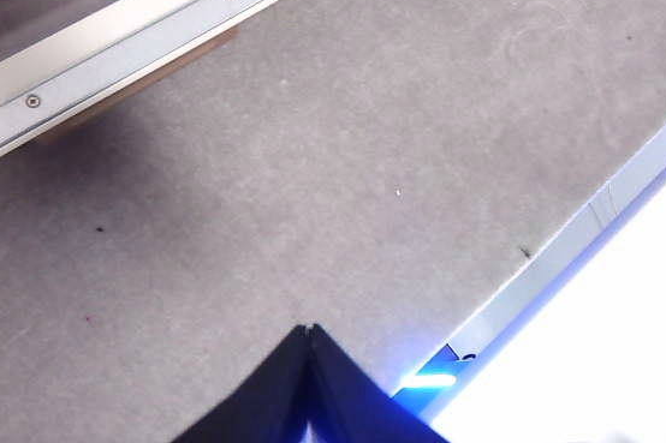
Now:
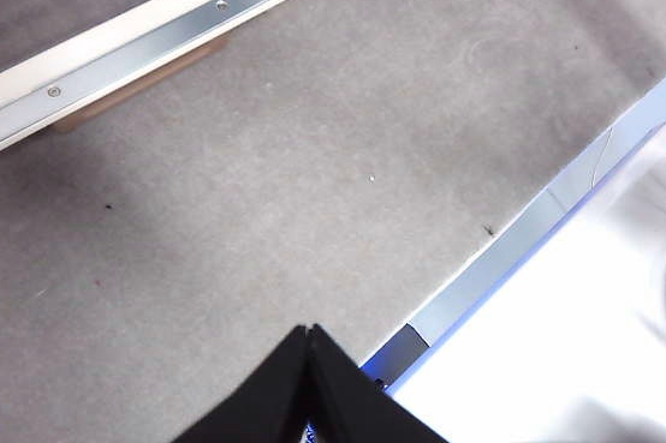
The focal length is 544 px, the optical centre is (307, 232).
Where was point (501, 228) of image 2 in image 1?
[539, 249]
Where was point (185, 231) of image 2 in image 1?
[188, 256]
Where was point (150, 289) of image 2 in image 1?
[148, 326]
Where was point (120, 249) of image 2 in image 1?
[114, 279]
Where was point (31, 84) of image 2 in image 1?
[7, 92]
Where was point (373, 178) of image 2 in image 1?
[399, 192]
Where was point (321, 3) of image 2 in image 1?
out of view
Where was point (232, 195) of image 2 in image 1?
[241, 213]
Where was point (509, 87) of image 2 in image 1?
[553, 84]
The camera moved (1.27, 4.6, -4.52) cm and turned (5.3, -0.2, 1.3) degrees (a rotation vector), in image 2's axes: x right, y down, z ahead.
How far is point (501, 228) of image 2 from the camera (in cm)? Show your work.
Match in image 1: (539, 249)
Lens distortion: small
With the camera's turn undone = (539, 249) rotated by (-5.3, 0.2, -1.3) degrees = (544, 294)
Parallax in y = 294 - 228 = 66 px
Pixels from centre = 294 - 232 = 62 px
Depth = (focal length · move down - pixels from centre · move ahead) / parallax = (544 · 4.6 - 62 · (-4.52)) / 66 = (2502.4 - (-280.24)) / 66 = 2782.64 / 66 = 42.2 cm
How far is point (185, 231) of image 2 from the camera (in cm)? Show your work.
Match in image 1: (188, 256)
Lens distortion: small
With the camera's turn undone = (188, 256) rotated by (-5.3, 0.2, -1.3) degrees = (190, 309)
Parallax in y = 309 - 231 = 78 px
Pixels from centre = 309 - 232 = 77 px
Depth = (focal length · move down - pixels from centre · move ahead) / parallax = (544 · 4.6 - 77 · (-4.52)) / 78 = (2502.4 - (-348.04)) / 78 = 2850.44 / 78 = 36.5 cm
